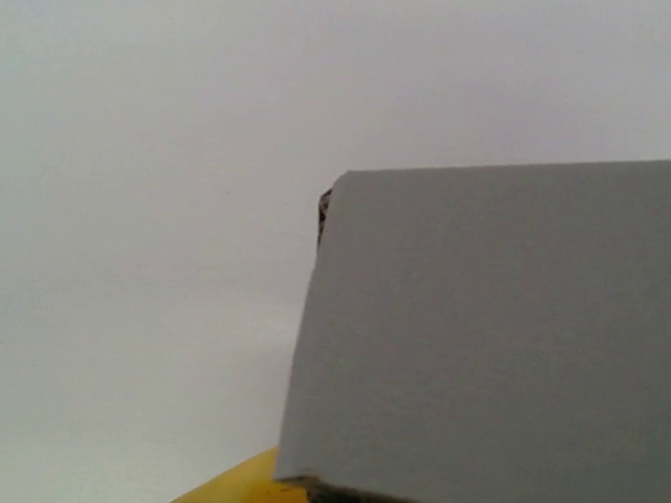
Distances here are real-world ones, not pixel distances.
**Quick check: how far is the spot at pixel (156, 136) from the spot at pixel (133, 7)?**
96 mm.

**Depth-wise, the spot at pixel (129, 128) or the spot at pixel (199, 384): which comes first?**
The spot at pixel (199, 384).

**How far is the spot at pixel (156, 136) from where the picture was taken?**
291 mm.

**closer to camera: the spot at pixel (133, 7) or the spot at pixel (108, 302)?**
The spot at pixel (108, 302).

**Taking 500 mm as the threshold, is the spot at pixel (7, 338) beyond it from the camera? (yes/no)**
No.

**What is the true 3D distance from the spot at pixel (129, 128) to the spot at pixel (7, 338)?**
125 mm.

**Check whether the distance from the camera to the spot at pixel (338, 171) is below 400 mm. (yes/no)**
Yes.

